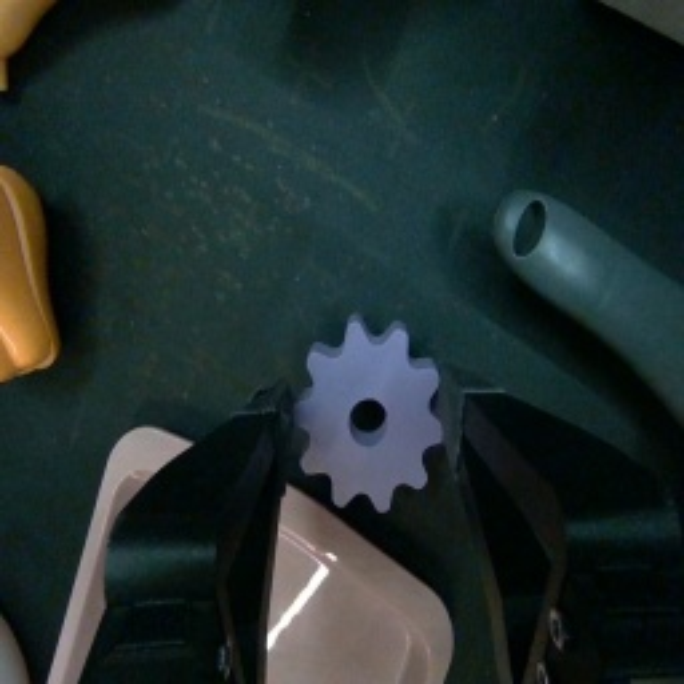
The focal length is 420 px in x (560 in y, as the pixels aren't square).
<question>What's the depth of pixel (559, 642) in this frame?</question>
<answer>around 3.0 inches</answer>
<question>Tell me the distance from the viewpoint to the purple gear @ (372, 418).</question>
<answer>around 6.4 inches</answer>
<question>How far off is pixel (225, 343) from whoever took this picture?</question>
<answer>around 6.8 inches</answer>
